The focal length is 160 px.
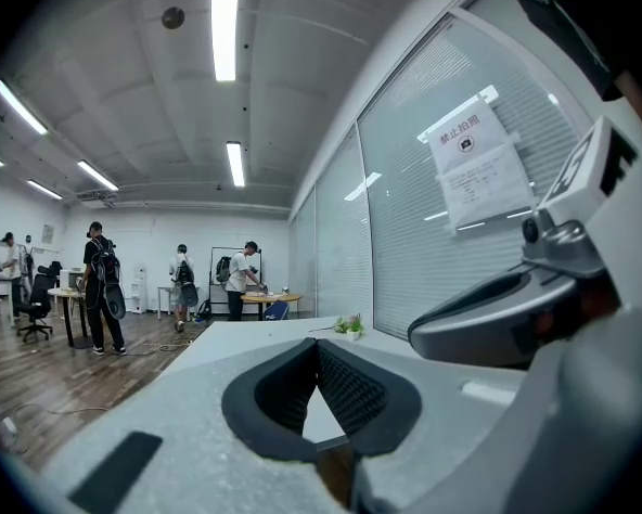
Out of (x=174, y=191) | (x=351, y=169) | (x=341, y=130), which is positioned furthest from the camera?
(x=174, y=191)

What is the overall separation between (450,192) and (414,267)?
371mm

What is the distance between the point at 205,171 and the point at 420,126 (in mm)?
4557

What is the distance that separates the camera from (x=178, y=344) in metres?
1.758

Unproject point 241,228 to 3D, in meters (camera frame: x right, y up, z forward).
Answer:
(-2.051, 0.748, 3.920)

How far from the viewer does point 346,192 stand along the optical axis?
139.1 centimetres

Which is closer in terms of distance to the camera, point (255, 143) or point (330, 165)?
point (330, 165)

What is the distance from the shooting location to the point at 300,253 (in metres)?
2.832

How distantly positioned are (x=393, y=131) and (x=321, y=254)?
1385 mm

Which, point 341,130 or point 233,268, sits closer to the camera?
point 341,130

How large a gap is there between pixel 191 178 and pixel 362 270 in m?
4.929

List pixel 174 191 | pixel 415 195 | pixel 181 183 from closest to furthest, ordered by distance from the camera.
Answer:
pixel 415 195 < pixel 181 183 < pixel 174 191

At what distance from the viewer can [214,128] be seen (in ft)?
7.335

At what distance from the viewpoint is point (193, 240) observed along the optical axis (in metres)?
3.423

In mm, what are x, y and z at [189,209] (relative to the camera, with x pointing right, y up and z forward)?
(-3412, 1240, 3458)

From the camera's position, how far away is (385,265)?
92.0cm

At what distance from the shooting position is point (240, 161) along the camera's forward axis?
2.235 meters

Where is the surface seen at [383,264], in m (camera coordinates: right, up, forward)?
(0.372, -0.042, 0.940)

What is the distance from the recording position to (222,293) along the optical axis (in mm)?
3468

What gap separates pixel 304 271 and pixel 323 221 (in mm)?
1024

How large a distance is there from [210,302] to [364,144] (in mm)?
4202

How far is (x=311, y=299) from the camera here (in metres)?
2.171

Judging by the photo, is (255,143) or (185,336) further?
(255,143)
